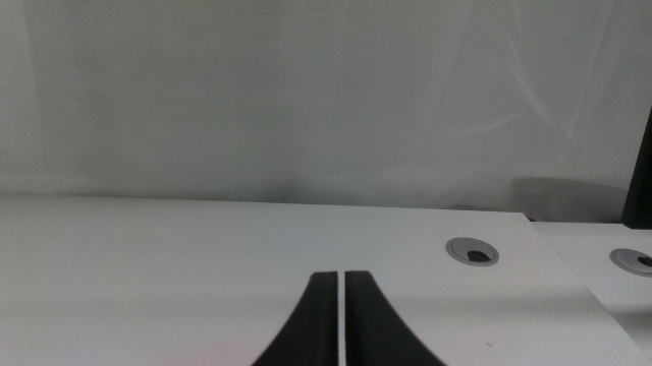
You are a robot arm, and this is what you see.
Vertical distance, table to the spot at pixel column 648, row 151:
0.16 m
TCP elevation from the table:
0.20 m
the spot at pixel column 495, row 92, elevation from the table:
0.15 m
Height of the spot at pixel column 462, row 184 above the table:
0.02 m
